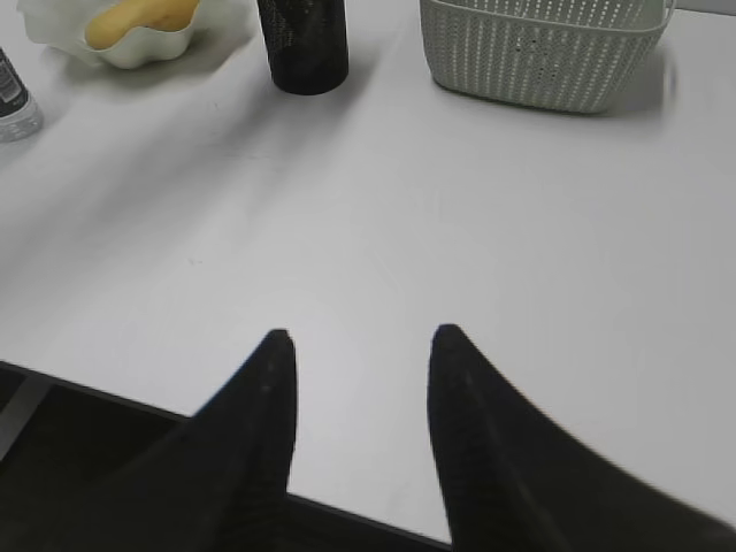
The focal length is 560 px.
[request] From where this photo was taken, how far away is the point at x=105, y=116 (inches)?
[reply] It's 19.7 in away.
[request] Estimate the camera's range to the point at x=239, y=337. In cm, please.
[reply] It's about 36.4 cm away.
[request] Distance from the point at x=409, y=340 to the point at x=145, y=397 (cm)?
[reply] Estimated: 16.4 cm.
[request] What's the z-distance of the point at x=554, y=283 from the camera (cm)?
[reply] Approximately 38.2 cm.
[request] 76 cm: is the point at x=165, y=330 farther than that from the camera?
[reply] Nope.
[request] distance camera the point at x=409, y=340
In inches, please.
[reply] It's about 14.1 in away.
